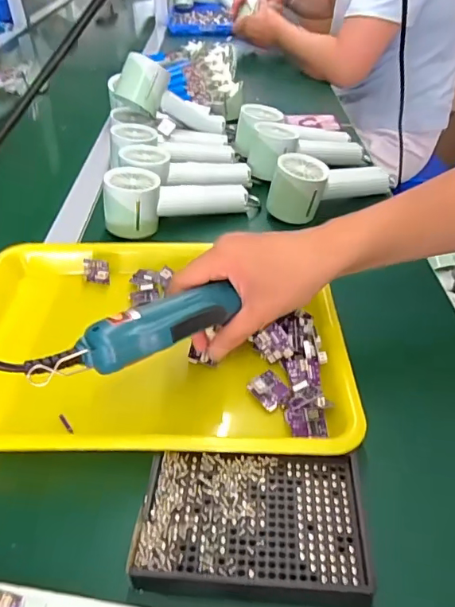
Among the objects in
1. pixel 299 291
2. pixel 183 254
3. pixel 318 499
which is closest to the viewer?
pixel 318 499

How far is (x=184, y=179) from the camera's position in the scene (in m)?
0.60

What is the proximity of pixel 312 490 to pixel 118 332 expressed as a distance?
16.4 centimetres

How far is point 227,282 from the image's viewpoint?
0.37m

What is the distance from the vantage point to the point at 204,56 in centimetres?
99.3

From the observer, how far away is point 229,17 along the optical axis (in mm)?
1324

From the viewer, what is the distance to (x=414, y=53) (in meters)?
1.04

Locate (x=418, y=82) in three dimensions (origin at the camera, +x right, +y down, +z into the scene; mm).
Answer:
(430, -499, 1084)

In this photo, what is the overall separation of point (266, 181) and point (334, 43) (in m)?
0.58

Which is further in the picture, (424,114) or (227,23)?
(227,23)

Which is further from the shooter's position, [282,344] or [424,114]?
[424,114]

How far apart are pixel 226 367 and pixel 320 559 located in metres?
0.17

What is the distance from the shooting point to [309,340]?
1.294 feet

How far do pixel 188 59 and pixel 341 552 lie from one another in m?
1.02

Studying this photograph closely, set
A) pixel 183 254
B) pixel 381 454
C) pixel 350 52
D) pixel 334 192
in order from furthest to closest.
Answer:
pixel 350 52
pixel 334 192
pixel 183 254
pixel 381 454

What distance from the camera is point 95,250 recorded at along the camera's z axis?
49.3 cm

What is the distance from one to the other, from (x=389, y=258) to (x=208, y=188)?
28.6cm

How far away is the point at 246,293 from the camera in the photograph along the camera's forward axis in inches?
14.17

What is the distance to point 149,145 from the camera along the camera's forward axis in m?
0.62

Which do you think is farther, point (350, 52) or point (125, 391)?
point (350, 52)

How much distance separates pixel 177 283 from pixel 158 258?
0.14 meters

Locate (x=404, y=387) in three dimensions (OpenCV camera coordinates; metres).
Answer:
(0.166, 0.079, 0.439)

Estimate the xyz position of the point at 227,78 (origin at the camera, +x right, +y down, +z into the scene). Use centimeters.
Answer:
(-0.1, -40.7, 86.8)
